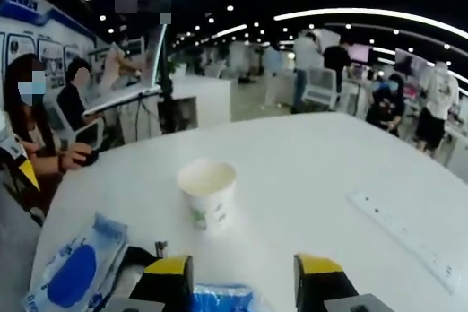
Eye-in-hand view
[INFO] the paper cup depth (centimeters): 22.6
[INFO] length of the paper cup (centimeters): 9.3
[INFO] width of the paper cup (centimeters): 5.5
